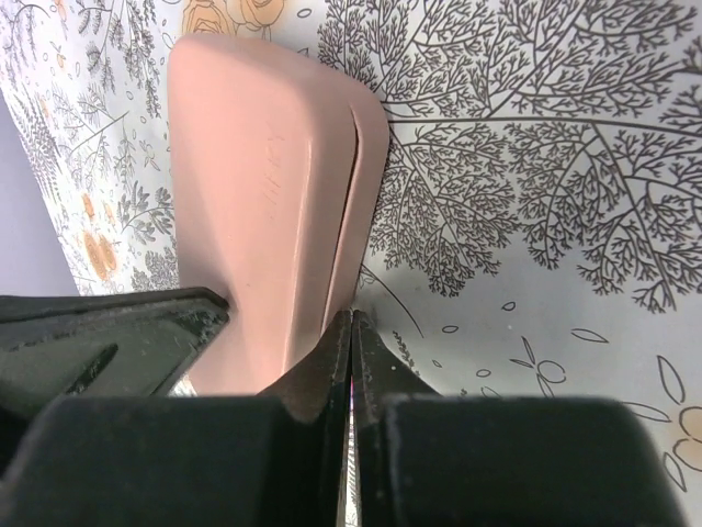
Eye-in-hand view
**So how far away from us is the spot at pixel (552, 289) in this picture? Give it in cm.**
approximately 10.1 cm

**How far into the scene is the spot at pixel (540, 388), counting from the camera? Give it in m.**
approximately 0.112 m

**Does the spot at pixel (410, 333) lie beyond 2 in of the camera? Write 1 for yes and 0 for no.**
1

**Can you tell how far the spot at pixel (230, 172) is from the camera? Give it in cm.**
approximately 12.7 cm

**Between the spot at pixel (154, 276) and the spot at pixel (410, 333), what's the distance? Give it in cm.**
approximately 21.1 cm

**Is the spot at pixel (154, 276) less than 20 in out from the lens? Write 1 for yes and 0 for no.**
1

